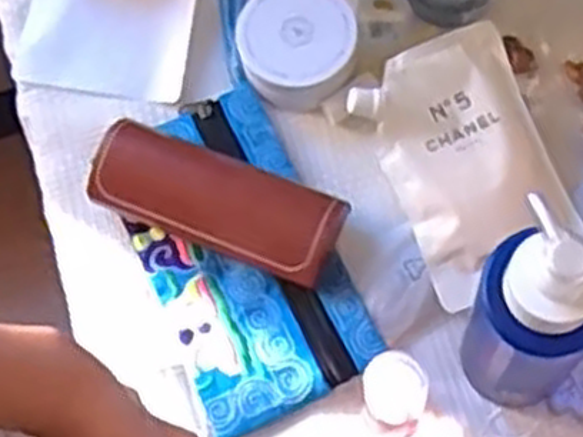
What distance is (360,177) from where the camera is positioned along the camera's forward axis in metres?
0.664

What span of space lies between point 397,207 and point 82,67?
9.31 inches

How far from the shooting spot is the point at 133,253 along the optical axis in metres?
0.665

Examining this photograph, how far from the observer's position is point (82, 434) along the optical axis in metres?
0.489

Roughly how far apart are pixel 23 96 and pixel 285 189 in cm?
20.4

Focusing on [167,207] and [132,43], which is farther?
[132,43]

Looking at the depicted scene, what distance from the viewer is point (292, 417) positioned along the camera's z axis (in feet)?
2.054

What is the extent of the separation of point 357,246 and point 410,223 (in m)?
0.037

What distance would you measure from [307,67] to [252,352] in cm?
18.4

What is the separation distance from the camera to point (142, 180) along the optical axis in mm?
647

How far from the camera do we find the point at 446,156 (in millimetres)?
643

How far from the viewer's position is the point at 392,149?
0.648 m

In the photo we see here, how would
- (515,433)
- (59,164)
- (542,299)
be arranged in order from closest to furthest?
(542,299), (515,433), (59,164)

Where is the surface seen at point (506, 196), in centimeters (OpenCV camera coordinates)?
(13.1, -1.3, 62.3)

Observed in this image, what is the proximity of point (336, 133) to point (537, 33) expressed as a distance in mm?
156

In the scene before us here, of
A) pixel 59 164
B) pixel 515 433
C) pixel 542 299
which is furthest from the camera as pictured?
pixel 59 164

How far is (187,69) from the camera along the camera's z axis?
0.699 meters

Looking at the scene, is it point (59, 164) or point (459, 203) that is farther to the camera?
point (59, 164)

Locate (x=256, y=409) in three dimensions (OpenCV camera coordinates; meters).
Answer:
(-0.021, 0.114, 0.624)

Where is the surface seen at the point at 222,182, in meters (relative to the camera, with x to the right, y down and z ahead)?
(-0.042, -0.022, 0.638)

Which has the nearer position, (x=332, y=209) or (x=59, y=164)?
(x=332, y=209)

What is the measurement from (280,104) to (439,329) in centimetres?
18.1

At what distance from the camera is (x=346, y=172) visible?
670 mm
